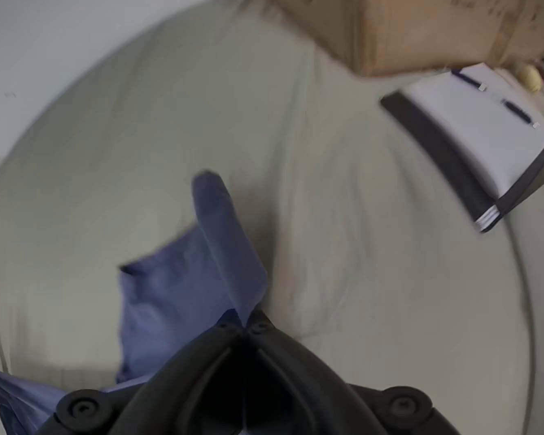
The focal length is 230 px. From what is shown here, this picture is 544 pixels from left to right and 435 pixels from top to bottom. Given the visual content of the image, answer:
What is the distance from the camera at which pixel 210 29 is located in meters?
0.347

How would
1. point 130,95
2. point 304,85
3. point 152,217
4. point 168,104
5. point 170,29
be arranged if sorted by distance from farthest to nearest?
point 170,29, point 130,95, point 168,104, point 304,85, point 152,217

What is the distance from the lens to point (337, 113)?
0.213 metres

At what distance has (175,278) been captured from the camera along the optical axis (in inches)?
7.13

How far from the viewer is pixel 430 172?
174 millimetres

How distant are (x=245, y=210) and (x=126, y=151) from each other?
0.196 meters

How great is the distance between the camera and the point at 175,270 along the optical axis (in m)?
0.184

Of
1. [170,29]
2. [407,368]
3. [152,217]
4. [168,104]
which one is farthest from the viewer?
[170,29]

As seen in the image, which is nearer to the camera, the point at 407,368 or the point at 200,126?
the point at 407,368

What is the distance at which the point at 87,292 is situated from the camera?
0.631ft

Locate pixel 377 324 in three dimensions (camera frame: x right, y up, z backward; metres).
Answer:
(0.077, -0.075, -0.145)

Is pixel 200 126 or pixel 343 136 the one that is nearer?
pixel 343 136

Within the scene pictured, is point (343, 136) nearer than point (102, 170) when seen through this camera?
Yes

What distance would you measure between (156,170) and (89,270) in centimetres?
14.0

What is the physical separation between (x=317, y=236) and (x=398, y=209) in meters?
0.070

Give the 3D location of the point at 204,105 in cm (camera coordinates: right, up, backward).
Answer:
(-8.0, 13.7, -25.3)

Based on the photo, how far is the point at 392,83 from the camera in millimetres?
217

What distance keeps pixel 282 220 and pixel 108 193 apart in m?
0.217

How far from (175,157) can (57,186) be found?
0.852 ft

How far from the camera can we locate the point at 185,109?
0.258 metres

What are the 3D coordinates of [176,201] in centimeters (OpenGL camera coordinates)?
(-9.2, 1.6, -21.0)

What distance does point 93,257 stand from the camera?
0.207 metres

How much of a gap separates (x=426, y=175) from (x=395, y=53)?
14.7 centimetres
